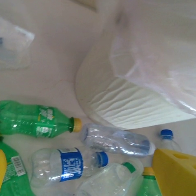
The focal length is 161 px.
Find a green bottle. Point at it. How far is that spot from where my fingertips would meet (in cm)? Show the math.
Where the fingertips would meet: at (78, 157), depth: about 9.4 cm
Green bottle: at (33, 120), depth: about 27.8 cm
Forward = object depth - fingertip depth = 27.8 - 9.4 = 18.4 cm
Right of the fingertips: about -7.6 cm
Down from the fingertips: about 0.5 cm
Distance = sqrt(forward^2 + right^2 + down^2) = sqrt(18.4^2 + (-7.6)^2 + 0.5^2) = 19.9 cm
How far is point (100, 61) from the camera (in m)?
0.278
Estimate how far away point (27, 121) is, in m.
0.276
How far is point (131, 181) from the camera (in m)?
0.322
